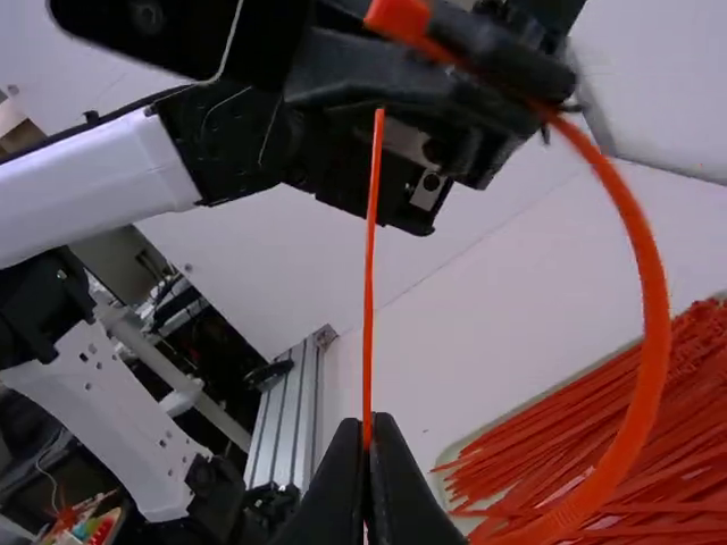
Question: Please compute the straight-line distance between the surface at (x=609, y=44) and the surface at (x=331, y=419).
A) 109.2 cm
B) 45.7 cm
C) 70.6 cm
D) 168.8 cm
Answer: C

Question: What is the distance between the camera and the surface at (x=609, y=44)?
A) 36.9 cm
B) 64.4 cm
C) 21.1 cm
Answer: B

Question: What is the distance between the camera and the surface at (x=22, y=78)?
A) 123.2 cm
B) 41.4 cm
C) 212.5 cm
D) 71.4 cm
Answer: D

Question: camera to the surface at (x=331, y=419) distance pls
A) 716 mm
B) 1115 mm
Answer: A

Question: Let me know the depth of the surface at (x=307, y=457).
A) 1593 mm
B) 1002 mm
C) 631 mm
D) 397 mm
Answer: C

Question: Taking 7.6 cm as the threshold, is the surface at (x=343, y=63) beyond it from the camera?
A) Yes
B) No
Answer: A

